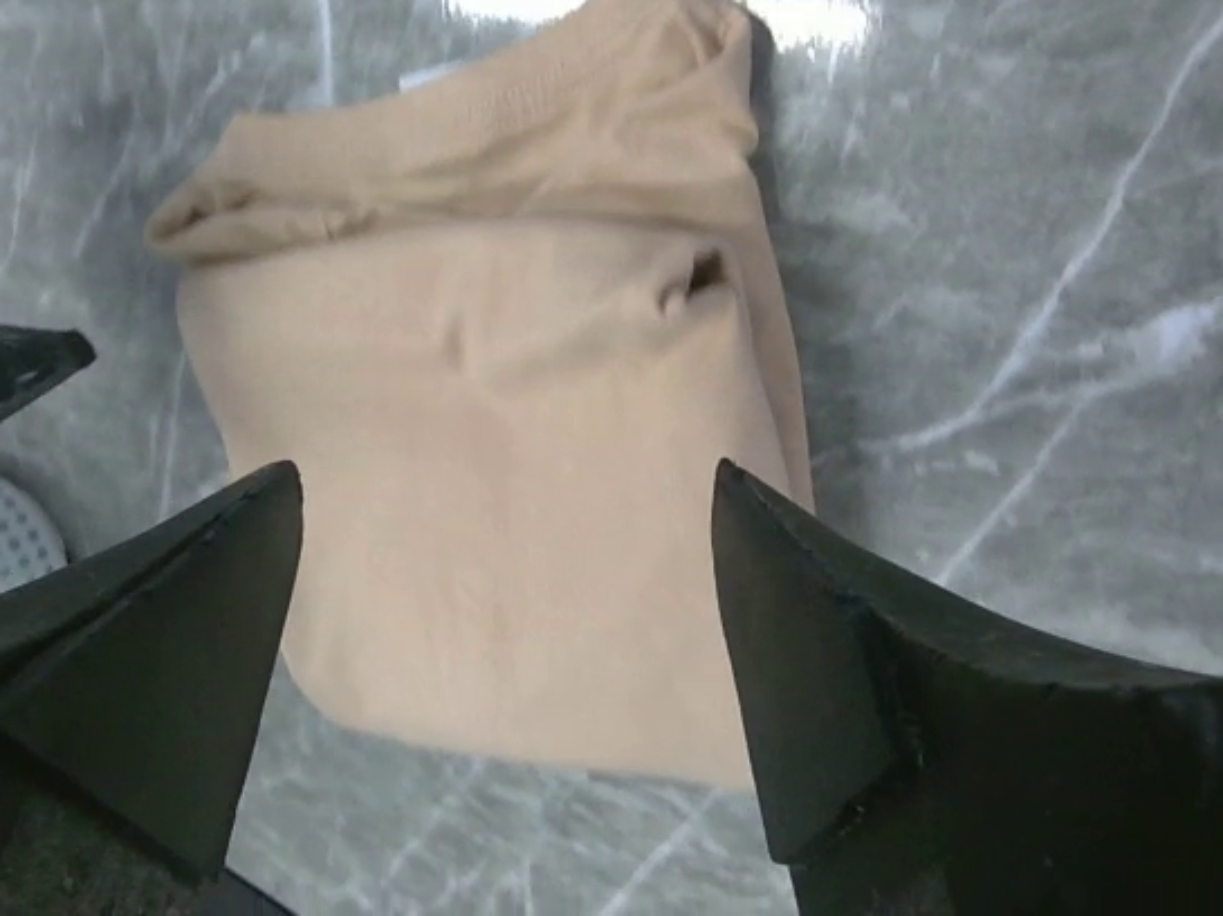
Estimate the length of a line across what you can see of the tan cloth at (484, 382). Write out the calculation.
True size ≈ 23.0 cm
Endpoints: (441, 79), (538, 759)
Size in the image = √((538 − 441)² + (759 − 79)²) = 687 px
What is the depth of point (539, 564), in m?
0.284
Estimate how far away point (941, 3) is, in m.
0.213
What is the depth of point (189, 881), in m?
0.102
